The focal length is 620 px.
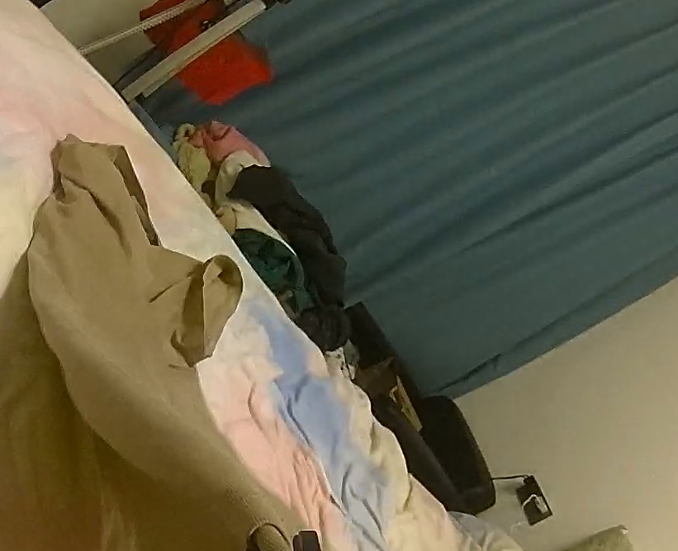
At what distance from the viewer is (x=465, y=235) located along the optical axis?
2227mm

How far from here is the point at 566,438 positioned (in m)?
2.156

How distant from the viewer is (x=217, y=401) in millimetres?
676

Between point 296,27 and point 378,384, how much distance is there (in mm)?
1164

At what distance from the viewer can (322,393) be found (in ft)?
3.316

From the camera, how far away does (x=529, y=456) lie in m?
2.183

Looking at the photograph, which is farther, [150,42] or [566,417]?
[566,417]

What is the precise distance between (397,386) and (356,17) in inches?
47.48

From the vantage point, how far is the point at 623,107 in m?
2.087

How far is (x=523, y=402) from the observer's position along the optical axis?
238.8cm

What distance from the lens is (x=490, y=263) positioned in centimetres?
230.5

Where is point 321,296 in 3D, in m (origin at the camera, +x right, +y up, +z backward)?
(-0.050, -0.060, -1.798)

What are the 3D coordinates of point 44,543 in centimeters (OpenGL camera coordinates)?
(-18.0, -15.9, -31.9)

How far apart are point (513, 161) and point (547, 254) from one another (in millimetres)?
416

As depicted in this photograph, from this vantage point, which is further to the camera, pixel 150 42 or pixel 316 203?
pixel 316 203

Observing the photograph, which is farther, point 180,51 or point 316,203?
point 316,203

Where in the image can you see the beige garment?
(120, 284)

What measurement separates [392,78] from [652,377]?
144.9 cm
